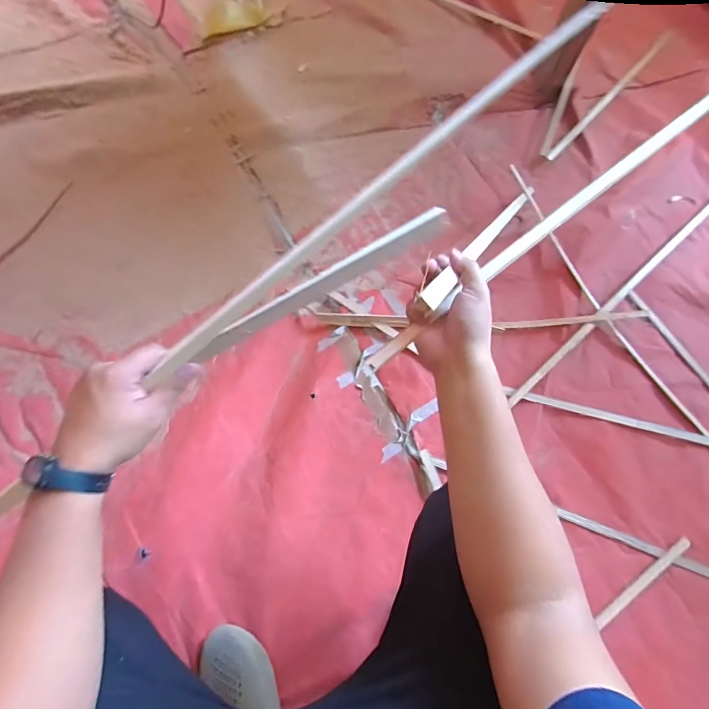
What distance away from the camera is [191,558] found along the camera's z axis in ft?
2.300

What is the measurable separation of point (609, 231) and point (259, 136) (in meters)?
0.919

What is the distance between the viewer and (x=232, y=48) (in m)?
1.122

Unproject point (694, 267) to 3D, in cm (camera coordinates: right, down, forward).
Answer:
(82.5, -21.0, 95.8)

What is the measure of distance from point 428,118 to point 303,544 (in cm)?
109.8

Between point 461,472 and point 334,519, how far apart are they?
433 mm

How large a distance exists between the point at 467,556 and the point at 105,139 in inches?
49.35

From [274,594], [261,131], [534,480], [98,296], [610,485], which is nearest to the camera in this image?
[534,480]

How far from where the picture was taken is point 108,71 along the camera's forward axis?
108.3cm

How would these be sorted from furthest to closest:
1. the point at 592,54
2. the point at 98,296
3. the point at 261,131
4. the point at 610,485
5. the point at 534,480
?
the point at 592,54
the point at 261,131
the point at 98,296
the point at 610,485
the point at 534,480

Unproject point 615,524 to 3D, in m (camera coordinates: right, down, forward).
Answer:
(0.520, 0.339, 0.787)

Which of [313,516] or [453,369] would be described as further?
[313,516]

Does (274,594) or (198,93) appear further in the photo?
(198,93)

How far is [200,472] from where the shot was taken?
0.745 m

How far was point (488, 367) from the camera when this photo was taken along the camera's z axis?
1.286 feet

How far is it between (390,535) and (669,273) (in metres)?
0.893

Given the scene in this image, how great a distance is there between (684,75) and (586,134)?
409 mm

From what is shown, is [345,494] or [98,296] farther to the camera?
[98,296]

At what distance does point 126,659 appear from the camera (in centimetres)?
40.1

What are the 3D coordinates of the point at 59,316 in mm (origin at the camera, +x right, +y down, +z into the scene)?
(-663, -85, 888)

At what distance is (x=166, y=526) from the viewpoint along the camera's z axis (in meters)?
0.702

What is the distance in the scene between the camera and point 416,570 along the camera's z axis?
18.47 inches

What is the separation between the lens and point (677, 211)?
1.014 metres
